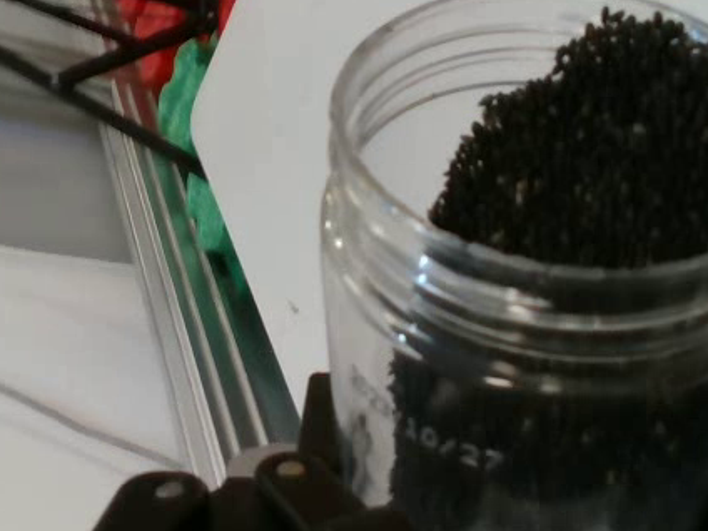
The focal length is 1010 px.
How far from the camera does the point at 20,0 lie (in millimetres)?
1037

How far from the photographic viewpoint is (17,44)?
1203 mm

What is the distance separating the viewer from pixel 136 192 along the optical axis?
1050mm

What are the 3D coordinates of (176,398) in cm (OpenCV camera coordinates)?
(-15.8, 11.8, 89.1)

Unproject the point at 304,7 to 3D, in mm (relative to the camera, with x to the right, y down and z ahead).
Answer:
(-37, -194, 755)

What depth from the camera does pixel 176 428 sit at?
888 mm

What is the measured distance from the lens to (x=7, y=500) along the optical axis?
2.548ft

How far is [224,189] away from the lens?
2.729 feet

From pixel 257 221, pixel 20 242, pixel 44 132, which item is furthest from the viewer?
pixel 44 132

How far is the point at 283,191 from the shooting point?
0.746m

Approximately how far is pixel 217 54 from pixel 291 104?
16.0 centimetres

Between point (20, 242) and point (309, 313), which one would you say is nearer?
point (309, 313)

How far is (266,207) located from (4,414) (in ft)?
0.947

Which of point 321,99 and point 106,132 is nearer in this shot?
point 321,99

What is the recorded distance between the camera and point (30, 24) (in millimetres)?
1241

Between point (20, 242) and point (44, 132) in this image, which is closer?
point (20, 242)

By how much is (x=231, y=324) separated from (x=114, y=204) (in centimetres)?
26.5

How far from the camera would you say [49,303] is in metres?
0.955

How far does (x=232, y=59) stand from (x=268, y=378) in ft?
0.970

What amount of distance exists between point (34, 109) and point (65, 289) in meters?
0.305

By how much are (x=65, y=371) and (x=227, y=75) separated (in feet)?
0.991

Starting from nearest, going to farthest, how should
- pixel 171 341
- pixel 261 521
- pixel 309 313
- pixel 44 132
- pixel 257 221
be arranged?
1. pixel 261 521
2. pixel 309 313
3. pixel 257 221
4. pixel 171 341
5. pixel 44 132

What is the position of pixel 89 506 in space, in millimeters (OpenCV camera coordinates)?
(-212, 193, 807)
